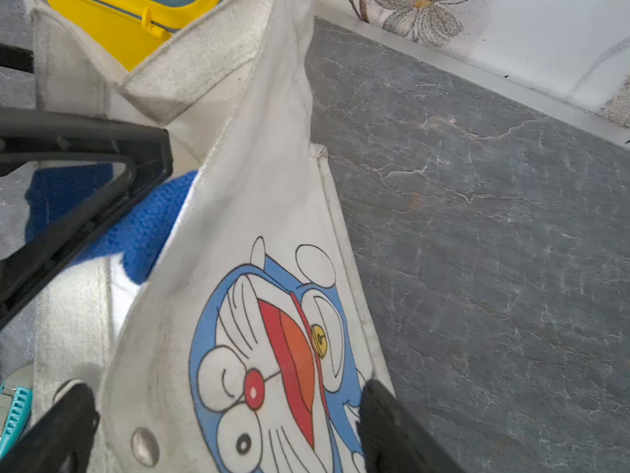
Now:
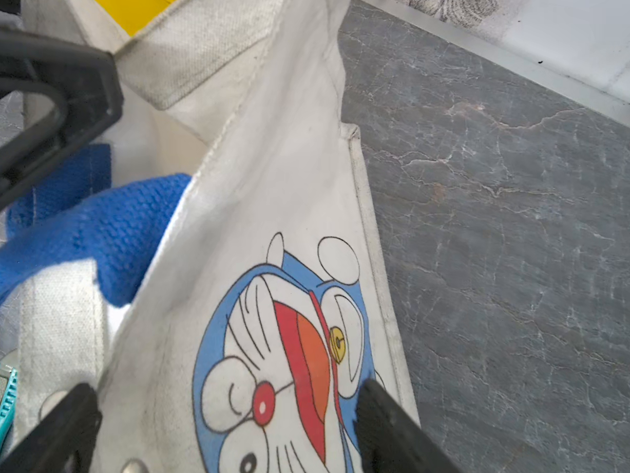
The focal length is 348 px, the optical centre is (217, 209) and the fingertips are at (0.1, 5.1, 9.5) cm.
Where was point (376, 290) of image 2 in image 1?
[352, 294]
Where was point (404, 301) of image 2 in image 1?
[388, 305]
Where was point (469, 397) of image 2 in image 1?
[453, 394]
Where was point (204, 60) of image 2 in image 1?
[198, 81]
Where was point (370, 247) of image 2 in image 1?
[344, 255]
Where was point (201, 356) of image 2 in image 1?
[196, 342]
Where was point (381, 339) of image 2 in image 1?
[360, 339]
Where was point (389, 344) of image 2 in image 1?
[367, 344]
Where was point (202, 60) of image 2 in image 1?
[196, 81]
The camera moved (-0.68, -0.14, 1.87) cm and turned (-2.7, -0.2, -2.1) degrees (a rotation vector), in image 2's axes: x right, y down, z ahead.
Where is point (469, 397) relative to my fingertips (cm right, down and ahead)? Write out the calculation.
In image 1: (453, 394)
Lens distortion: small
Without the rotation = (453, 394) rotated by (2.7, 0.2, 2.1) degrees = (443, 382)
Disparity in x = 443 − 469 = -26 px
Pixels from centre = 443 − 217 = 226 px
Depth = (focal length × move right − pixels from centre × move ahead) / disparity = (348 × (-0.68) − 226 × 1.87) / (-26) = (-236.64 − 422.62) / (-26) = -659.26 / (-26) = 25.4 cm
Right of the camera ≈ 18.4 cm
Down from the camera ≈ 12.8 cm
Offset = (right, down, depth) − fingertips = (18.4, 12.8, 25.4) − (0.1, 5.1, 9.5) = (18.3, 7.7, 15.9) cm
Between the fingers? no
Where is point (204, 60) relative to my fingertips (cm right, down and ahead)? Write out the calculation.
In image 1: (198, 81)
Lens distortion: small
Without the rotation = (198, 81) rotated by (2.7, 0.2, 2.1) degrees = (204, 61)
Disparity in y = 61 − 60 = 1 px, too small to triangulate
Estimated depth ≈ 12.0 cm
Right of the camera ≈ -0.5 cm
Down from the camera ≈ -4.8 cm
Offset = (right, down, depth) − fingertips = (-0.5, -4.8, 12.0) − (0.1, 5.1, 9.5) = (-0.6, -9.9, 2.5) cm
Between the fingers? no
